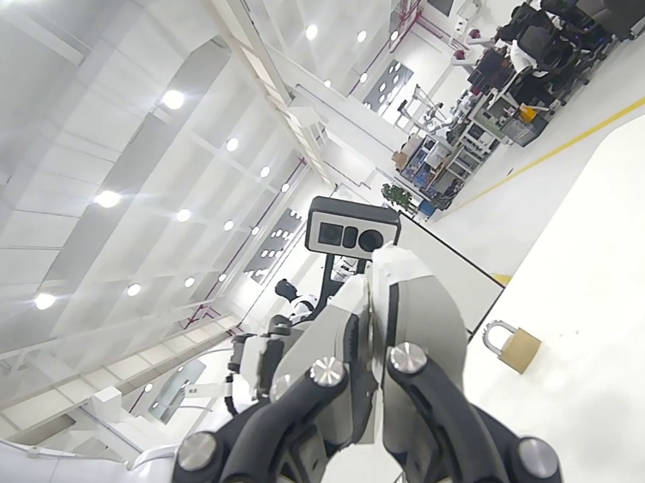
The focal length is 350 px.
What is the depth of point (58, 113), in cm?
263.4
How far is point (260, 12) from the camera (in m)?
3.666
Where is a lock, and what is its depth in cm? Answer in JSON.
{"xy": [518, 350], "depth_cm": 39.7}
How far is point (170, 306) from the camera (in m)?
5.803
